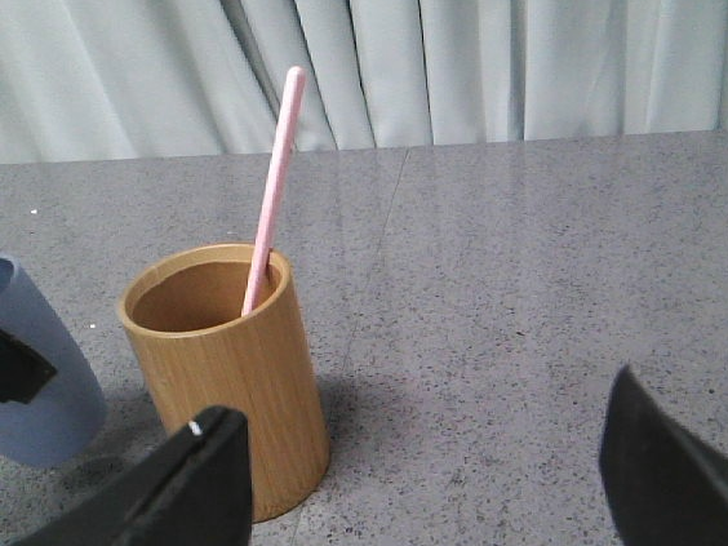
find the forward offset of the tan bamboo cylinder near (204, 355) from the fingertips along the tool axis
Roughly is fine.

About 15 cm.

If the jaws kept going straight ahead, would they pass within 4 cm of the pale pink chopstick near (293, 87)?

No.

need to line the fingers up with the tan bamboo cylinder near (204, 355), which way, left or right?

Left.

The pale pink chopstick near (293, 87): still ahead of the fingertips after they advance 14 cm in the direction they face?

Yes.

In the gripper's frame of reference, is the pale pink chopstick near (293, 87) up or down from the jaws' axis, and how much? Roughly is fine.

Up: 5 cm.

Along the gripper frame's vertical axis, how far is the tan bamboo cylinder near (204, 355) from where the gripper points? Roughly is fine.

Down: 6 cm.

